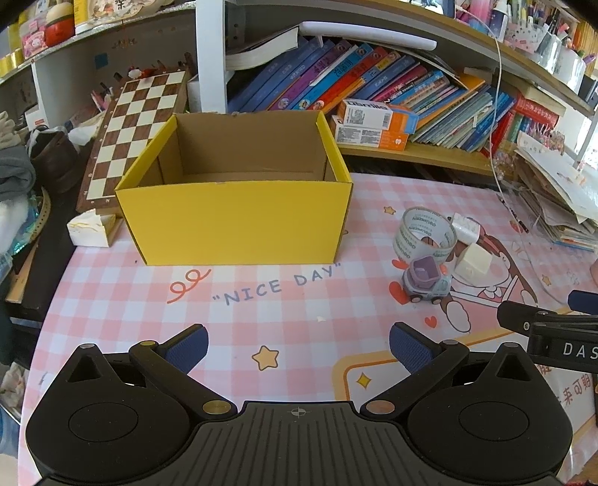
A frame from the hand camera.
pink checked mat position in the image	111,299
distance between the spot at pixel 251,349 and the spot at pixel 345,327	100 millimetres
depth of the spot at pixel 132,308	272 millimetres
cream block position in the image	472,261
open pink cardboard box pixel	Not found
